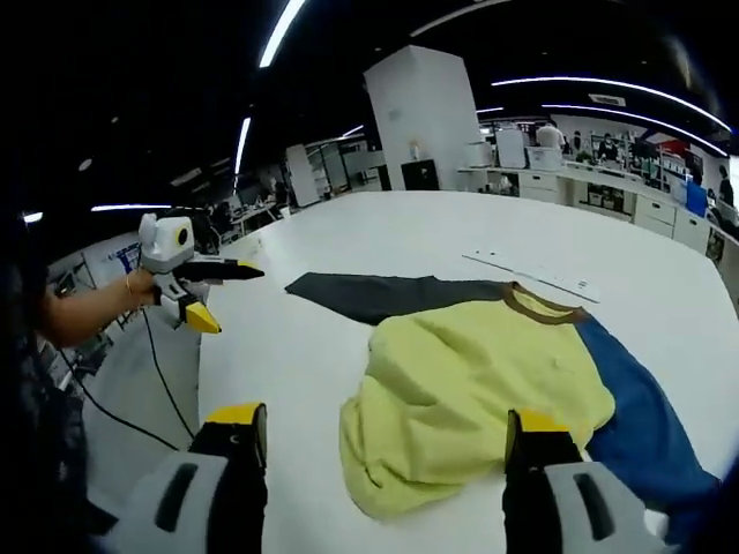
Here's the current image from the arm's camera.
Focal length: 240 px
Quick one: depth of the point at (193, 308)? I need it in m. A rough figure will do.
0.21 meters.
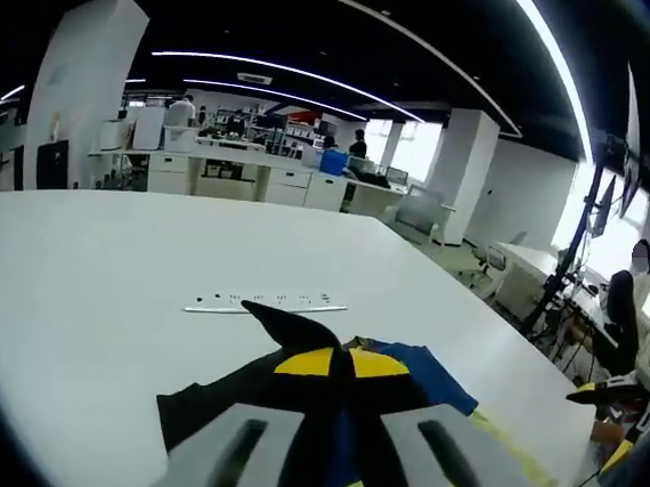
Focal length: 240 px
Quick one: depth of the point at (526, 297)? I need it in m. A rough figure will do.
1.90 meters.
